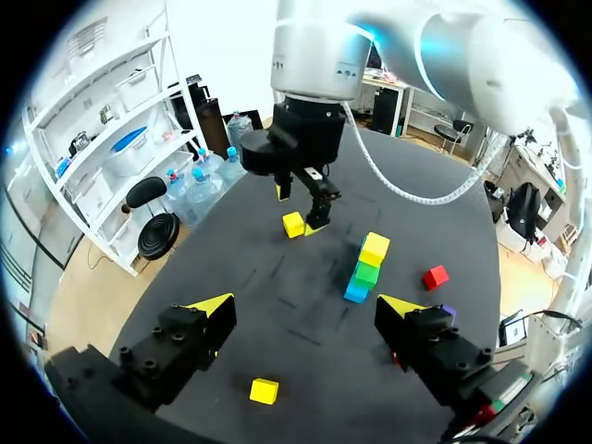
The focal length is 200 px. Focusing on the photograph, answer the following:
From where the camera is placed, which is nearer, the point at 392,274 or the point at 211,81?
the point at 392,274

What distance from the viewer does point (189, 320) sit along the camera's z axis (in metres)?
0.064

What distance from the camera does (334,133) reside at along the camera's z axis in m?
0.196

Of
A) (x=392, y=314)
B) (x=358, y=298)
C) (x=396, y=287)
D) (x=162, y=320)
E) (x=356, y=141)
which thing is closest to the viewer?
(x=162, y=320)

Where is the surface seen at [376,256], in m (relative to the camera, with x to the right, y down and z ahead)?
(0.089, 0.039, 0.230)

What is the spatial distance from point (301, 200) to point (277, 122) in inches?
8.73

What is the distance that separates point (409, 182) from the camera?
443mm

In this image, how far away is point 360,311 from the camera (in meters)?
0.266

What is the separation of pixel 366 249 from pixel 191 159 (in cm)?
155.1

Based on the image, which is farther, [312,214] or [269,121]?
[269,121]

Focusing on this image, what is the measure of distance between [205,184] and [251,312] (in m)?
1.003

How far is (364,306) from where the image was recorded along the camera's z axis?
270 mm

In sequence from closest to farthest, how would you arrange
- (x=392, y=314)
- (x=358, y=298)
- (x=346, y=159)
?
(x=392, y=314)
(x=358, y=298)
(x=346, y=159)

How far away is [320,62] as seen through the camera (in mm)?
120

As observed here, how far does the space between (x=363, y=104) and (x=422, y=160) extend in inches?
102.19

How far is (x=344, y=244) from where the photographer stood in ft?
1.120

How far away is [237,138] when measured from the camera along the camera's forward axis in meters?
1.805

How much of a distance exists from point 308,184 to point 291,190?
8.57 inches

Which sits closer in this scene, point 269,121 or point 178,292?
point 178,292

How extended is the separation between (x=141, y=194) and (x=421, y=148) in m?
1.370

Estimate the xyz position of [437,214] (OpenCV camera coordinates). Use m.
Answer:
(0.305, -0.027, 0.375)

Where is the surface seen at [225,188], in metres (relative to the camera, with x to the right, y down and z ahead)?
(-0.493, -0.233, 1.122)

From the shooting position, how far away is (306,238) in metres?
0.355
